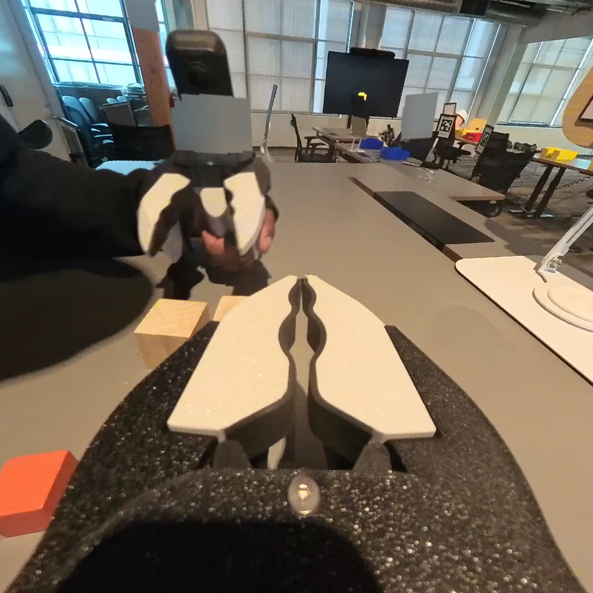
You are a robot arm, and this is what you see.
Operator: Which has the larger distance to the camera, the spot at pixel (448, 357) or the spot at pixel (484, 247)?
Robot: spot at pixel (484, 247)
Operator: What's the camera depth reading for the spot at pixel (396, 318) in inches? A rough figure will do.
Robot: 11
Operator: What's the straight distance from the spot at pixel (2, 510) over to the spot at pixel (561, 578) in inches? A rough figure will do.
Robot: 8
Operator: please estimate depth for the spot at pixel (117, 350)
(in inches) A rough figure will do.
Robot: 9
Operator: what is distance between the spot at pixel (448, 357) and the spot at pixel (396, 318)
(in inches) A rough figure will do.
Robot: 2
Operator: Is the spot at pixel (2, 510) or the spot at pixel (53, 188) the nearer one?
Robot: spot at pixel (2, 510)
